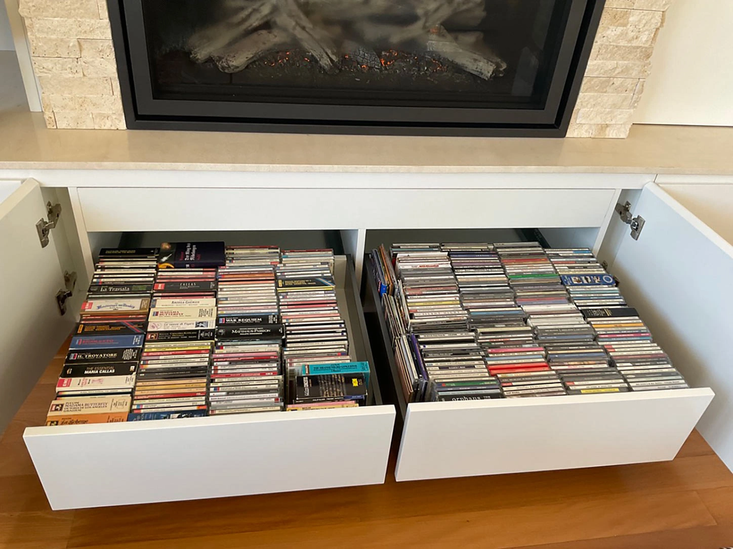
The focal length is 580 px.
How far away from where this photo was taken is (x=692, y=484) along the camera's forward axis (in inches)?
49.2

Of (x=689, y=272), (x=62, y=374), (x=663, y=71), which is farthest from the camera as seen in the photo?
(x=663, y=71)

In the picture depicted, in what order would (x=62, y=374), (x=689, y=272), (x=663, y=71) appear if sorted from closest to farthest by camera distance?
(x=62, y=374) < (x=689, y=272) < (x=663, y=71)

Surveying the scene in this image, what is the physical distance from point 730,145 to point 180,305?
1492 mm

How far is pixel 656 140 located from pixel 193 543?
149 centimetres

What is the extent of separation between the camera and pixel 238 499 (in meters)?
1.14

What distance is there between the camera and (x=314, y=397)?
1.04m

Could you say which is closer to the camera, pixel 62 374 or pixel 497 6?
pixel 62 374

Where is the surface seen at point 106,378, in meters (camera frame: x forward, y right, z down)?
(1.04, -0.47, 0.19)

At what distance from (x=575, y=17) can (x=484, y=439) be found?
1.01 meters

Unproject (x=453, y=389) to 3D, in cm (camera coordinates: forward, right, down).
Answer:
(108, 16, 22)

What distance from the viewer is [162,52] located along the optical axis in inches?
52.0

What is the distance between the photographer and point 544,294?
133cm

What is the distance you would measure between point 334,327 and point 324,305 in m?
0.07

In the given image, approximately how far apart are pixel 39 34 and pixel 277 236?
0.73 metres

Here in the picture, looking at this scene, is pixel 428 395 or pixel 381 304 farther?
pixel 381 304

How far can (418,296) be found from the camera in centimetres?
129

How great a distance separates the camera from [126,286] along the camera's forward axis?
4.09 ft

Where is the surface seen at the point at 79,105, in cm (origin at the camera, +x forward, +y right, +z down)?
(132, -66, -39)

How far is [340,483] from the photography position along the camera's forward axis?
3.47 feet

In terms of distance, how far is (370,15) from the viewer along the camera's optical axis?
4.45 ft

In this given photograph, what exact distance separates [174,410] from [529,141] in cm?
107

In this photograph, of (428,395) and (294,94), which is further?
(294,94)
